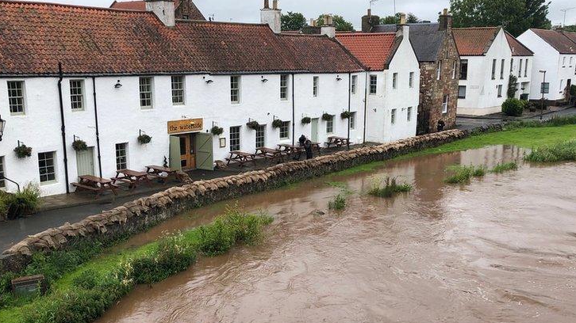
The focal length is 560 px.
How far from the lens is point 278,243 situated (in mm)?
18170

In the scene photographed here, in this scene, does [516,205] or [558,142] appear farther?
[558,142]

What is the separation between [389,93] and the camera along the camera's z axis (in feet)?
117

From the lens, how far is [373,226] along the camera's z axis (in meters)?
20.0

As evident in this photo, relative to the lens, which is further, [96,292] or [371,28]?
[371,28]

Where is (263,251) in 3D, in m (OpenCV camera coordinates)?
(-0.77, 2.80, 17.48)

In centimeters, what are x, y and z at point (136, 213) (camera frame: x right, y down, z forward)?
(-498, 171, 1856)

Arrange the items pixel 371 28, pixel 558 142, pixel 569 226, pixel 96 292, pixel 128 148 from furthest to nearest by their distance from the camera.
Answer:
pixel 371 28
pixel 558 142
pixel 128 148
pixel 569 226
pixel 96 292

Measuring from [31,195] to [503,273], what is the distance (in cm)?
1488

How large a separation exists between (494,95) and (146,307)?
44985 millimetres

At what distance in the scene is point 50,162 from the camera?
856 inches

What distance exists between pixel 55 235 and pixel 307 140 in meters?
16.8

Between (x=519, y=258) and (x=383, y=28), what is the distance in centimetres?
3663

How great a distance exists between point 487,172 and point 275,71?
12.2m

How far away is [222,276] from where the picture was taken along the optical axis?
1553 centimetres

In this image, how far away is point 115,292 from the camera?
1381 cm

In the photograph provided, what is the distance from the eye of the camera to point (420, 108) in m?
41.1

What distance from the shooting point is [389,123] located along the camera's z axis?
3600 centimetres

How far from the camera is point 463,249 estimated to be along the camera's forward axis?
57.2 ft

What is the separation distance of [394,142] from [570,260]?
17.6m

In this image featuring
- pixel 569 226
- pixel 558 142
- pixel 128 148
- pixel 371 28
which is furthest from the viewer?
pixel 371 28

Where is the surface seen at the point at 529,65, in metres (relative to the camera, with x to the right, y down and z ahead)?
(24.99, -9.97, 57.85)
